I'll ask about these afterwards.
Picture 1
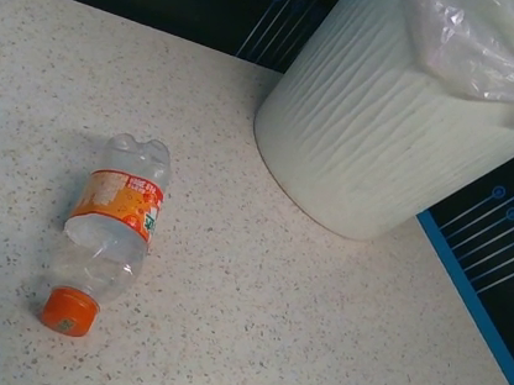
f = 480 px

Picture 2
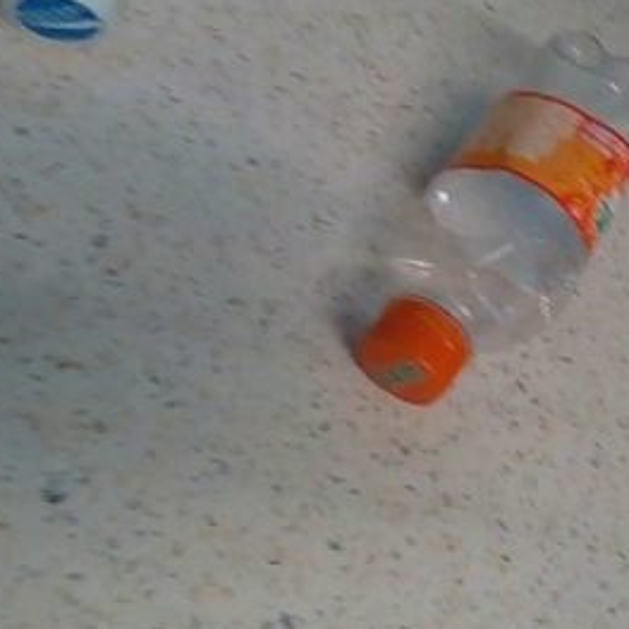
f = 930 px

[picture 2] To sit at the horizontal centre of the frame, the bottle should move left.
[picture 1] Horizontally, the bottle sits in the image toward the left.
